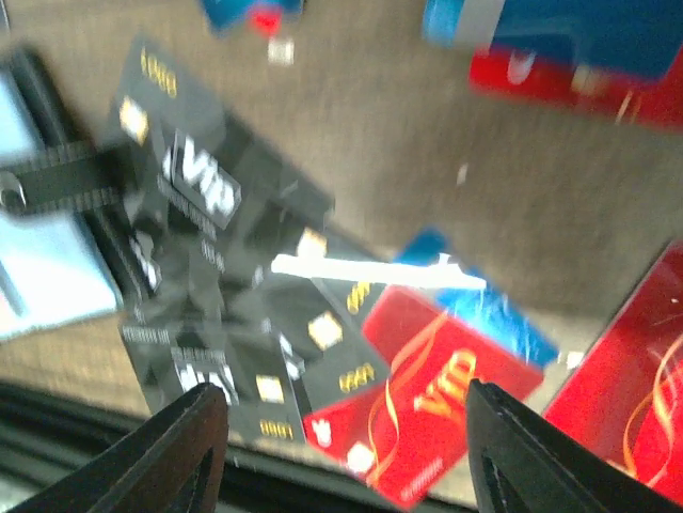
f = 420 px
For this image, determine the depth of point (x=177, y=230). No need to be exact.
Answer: Approx. 6 in.
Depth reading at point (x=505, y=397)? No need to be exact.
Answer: Approx. 3 in.
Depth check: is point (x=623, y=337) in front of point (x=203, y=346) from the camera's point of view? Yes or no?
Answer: Yes.
